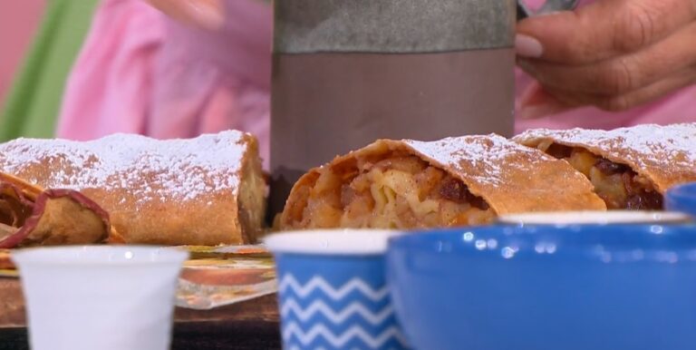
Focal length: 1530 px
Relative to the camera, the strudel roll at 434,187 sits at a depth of 62.4 cm.
